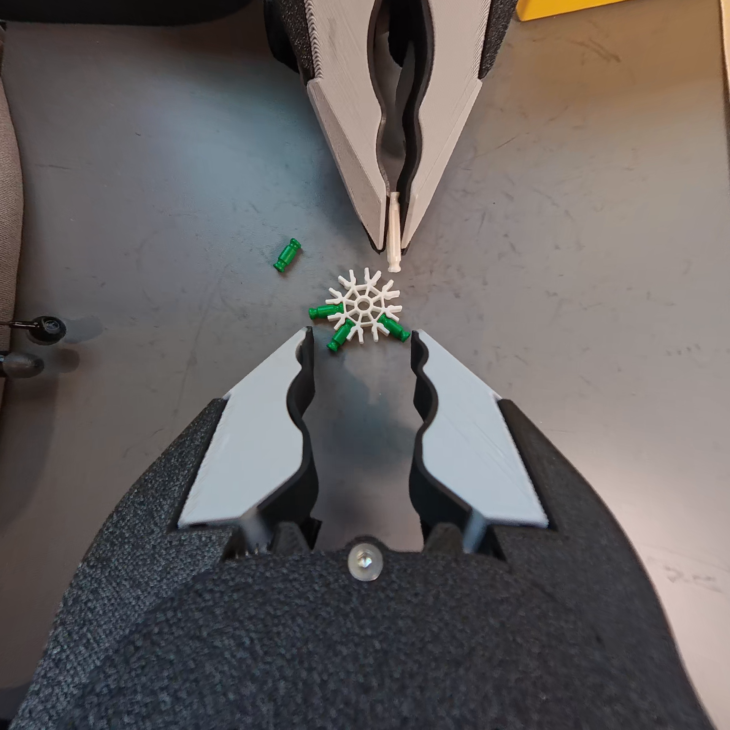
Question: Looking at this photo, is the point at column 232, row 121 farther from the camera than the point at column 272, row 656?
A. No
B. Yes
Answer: B.

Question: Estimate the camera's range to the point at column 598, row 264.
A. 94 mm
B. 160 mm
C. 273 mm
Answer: B.

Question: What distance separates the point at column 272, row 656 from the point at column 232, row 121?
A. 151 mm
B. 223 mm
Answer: B.

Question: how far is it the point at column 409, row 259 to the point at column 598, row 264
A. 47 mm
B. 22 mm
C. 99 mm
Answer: C.

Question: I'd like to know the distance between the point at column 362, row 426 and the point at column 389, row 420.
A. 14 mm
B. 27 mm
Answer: A.

